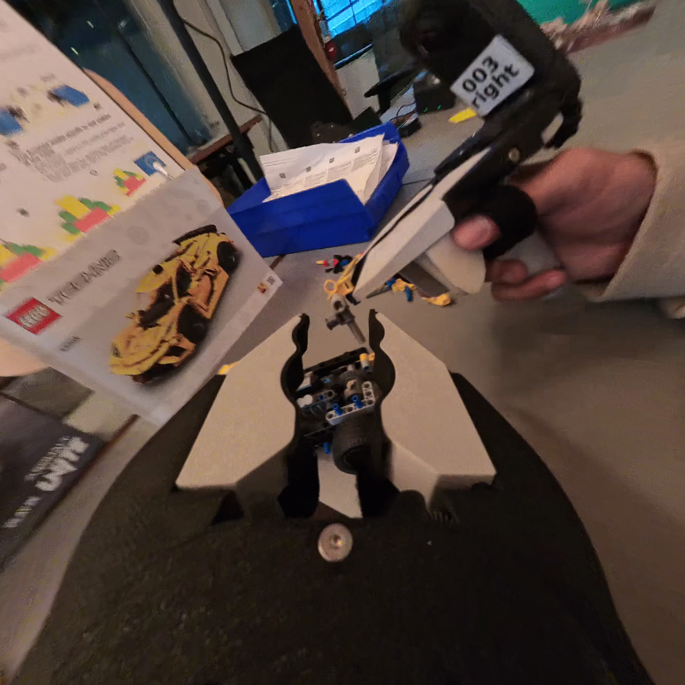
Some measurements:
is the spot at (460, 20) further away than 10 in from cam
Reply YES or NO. NO
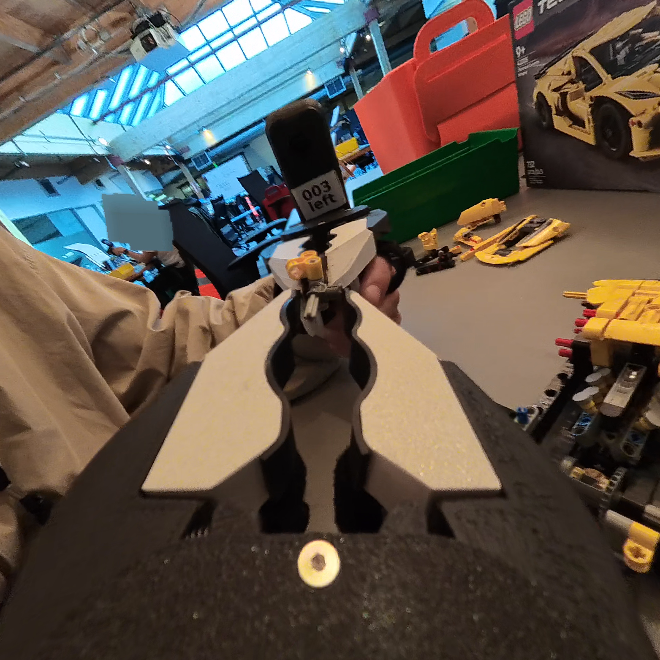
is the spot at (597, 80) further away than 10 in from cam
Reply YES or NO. YES
